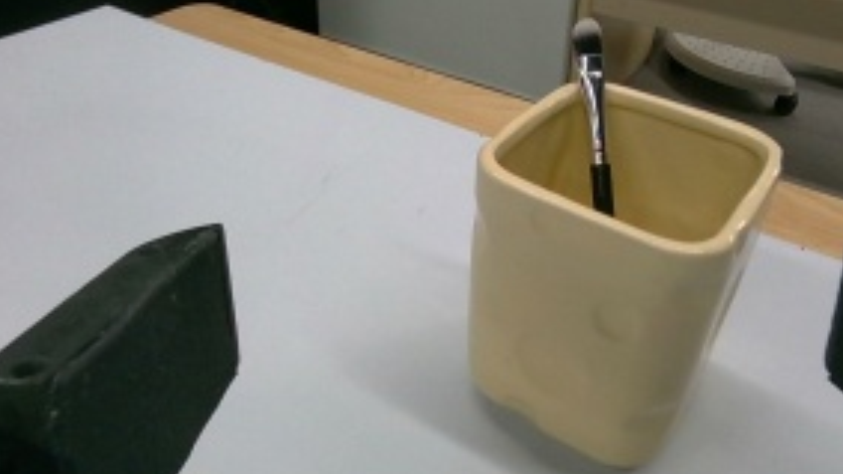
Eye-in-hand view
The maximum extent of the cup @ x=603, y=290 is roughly 124 millimeters.
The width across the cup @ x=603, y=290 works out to 78 millimeters.
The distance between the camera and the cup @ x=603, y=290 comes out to 185 millimeters.
